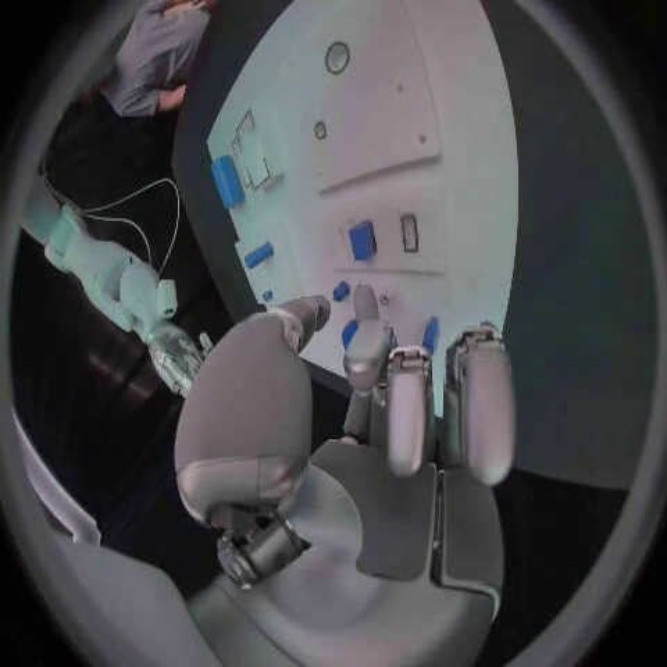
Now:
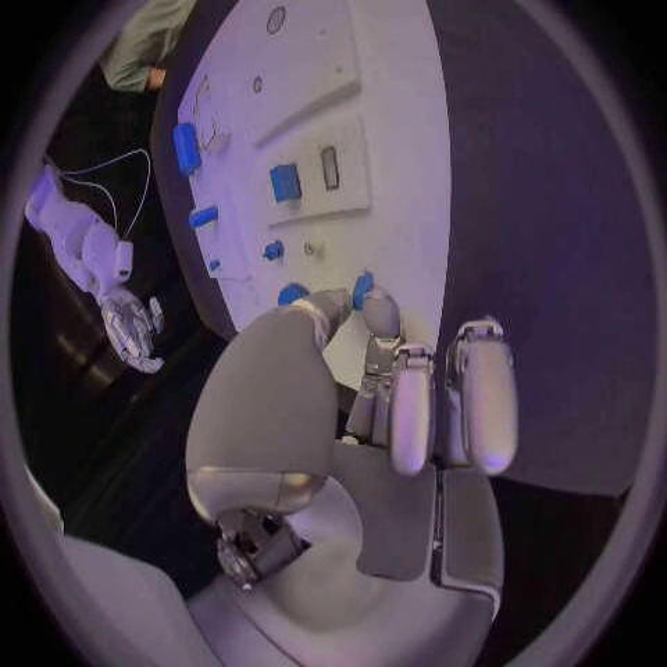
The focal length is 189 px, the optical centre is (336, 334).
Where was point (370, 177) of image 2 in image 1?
[447, 246]
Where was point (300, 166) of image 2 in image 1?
[377, 224]
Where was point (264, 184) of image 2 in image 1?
[332, 232]
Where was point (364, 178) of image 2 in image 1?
[443, 249]
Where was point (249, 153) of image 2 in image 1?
[311, 198]
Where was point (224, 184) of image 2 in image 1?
[278, 222]
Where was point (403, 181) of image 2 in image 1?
[476, 254]
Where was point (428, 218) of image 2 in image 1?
[494, 286]
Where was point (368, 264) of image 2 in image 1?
[438, 316]
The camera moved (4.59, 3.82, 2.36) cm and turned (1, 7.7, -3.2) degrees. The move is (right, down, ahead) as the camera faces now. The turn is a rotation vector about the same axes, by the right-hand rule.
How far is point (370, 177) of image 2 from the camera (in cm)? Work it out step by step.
In image 1: (447, 246)
Lens distortion: too large to triangulate
Depth by eye ≈ 10.9 cm
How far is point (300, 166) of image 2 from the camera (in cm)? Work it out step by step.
In image 1: (377, 224)
Lens distortion: too large to triangulate
Depth by eye ≈ 12.5 cm
